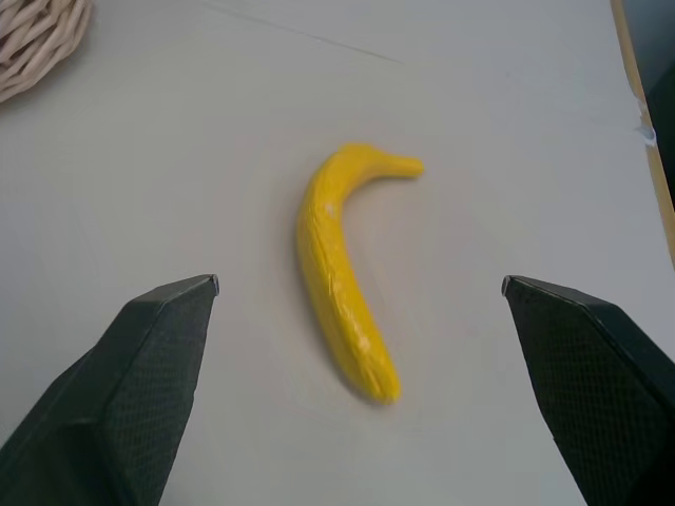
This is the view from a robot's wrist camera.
From the viewpoint of this photo, the point at (272, 279) is twenty-two centimetres away.
Of the banana at (343, 274) and the point at (148, 385), the one with the larger depth is the banana at (343, 274).
The estimated depth of the point at (358, 151) from the camera is twenty-three centimetres.
The distance between the lens and the point at (361, 391) is twenty centimetres.
The Euclidean distance from the point at (148, 385) to the banana at (343, 274) measures thirteen centimetres.
